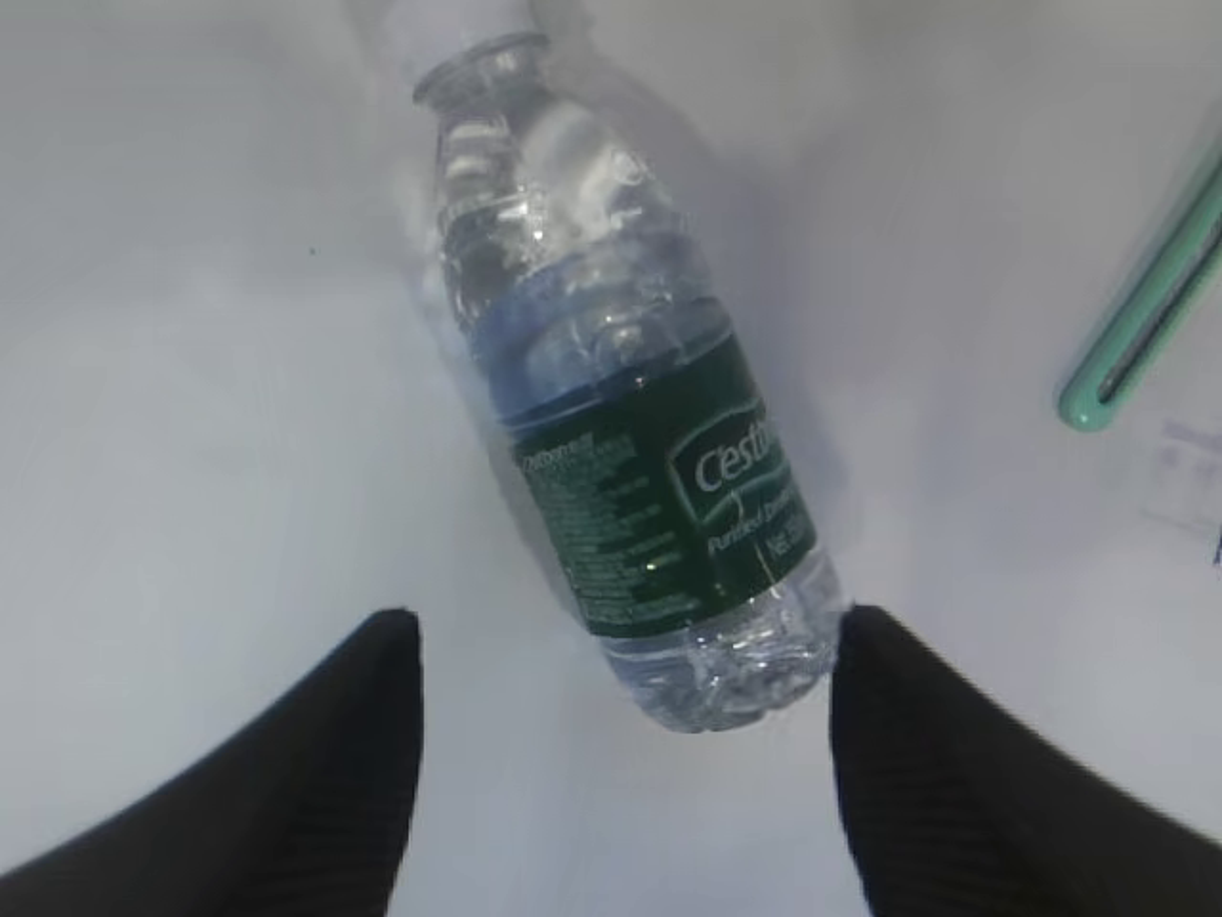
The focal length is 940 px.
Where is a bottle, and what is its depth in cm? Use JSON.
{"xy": [592, 319], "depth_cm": 20.1}
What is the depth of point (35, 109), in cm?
21.9
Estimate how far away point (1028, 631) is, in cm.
28.9
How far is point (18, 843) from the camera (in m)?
0.24
